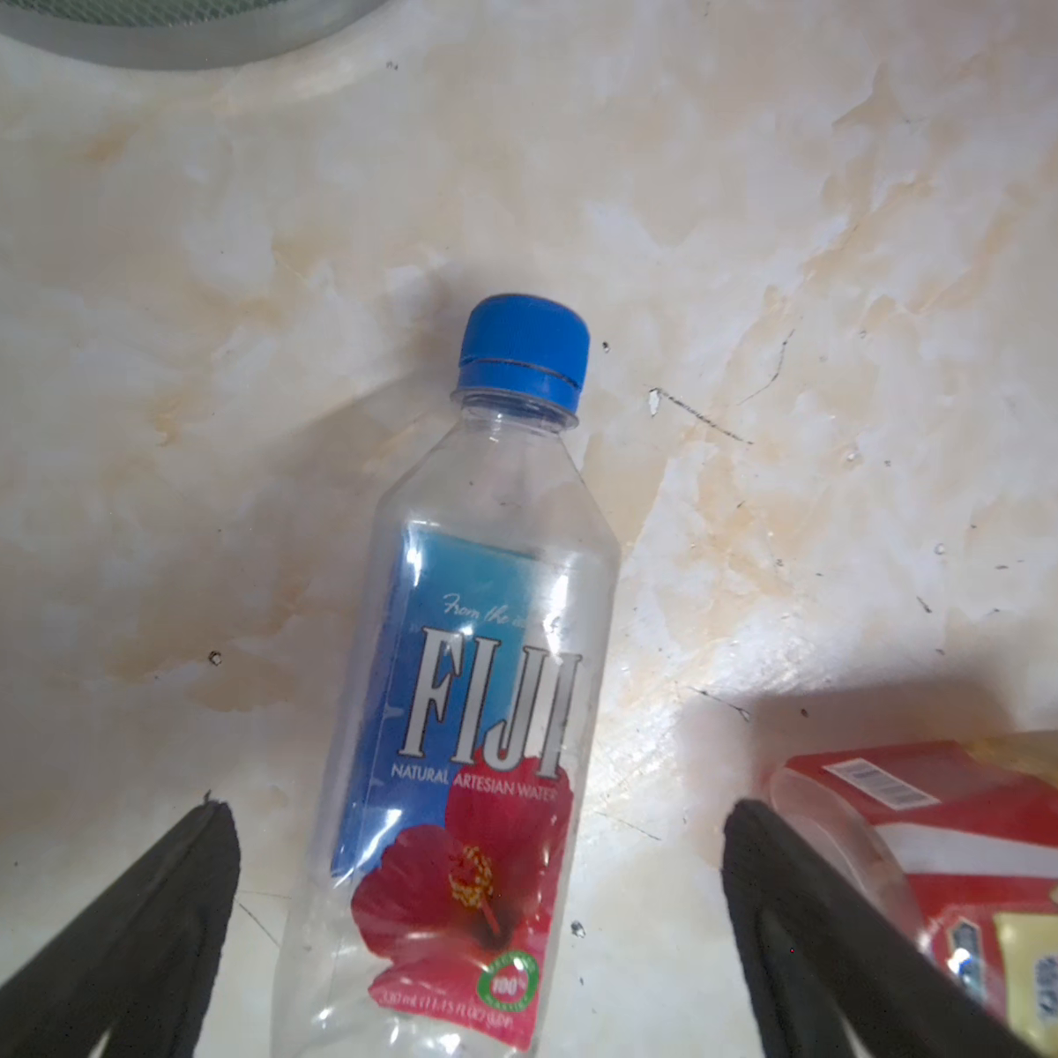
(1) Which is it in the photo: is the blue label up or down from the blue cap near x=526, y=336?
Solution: down
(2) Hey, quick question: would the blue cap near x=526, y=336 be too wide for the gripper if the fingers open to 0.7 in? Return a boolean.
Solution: true
